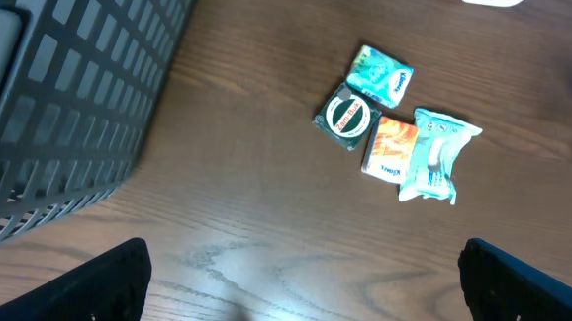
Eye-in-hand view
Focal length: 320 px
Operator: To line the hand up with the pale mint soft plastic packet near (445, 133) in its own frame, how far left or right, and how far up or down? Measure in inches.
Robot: Right: 7.1 inches, down: 3.7 inches.
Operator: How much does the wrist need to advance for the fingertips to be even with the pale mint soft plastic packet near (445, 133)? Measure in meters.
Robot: 0.298 meters.
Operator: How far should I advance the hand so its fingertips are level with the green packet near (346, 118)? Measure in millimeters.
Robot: 303 millimeters.
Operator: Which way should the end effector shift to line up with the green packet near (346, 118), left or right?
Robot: Right.
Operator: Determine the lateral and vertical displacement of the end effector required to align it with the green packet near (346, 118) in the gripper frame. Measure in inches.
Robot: Right: 2.2 inches, down: 2.9 inches.
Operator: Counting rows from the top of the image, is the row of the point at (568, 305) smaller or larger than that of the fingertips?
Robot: Larger.
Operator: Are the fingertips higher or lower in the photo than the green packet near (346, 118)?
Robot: Lower.
